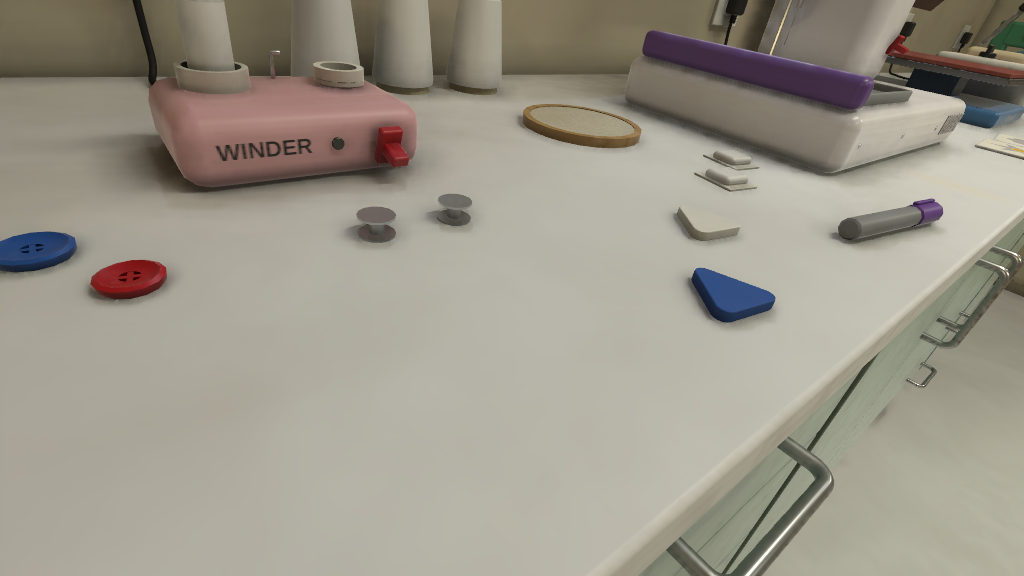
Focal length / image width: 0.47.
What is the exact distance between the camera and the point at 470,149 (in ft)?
1.359

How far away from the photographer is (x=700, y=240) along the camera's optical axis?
0.319m

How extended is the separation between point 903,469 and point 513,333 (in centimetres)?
146.8

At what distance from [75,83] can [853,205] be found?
674 millimetres

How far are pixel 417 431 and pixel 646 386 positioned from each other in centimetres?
9.1

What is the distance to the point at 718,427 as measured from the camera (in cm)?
18.3

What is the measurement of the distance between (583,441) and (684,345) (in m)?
0.080

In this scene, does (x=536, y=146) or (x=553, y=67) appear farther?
(x=553, y=67)

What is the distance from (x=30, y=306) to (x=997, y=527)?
1.669 m

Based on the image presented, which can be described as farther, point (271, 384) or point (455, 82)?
point (455, 82)

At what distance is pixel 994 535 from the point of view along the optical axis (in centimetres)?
109.9

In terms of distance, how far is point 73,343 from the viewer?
0.577 ft

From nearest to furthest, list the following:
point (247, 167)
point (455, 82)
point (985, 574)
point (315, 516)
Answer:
point (315, 516), point (247, 167), point (455, 82), point (985, 574)

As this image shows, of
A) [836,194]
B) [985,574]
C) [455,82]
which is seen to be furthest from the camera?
[985,574]

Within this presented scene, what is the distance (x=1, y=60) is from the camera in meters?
0.412

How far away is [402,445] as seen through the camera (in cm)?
15.8

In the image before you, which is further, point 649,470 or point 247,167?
point 247,167

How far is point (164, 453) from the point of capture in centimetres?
14.5

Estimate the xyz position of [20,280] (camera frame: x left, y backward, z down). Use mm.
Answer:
(199, -201, -3)

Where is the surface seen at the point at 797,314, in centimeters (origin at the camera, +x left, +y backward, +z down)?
(-14.9, -25.8, 1.4)

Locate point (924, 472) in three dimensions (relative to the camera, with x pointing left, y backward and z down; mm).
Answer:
(-1024, -1229, 458)

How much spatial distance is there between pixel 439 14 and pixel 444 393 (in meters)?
0.587

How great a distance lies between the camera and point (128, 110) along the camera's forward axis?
386 mm
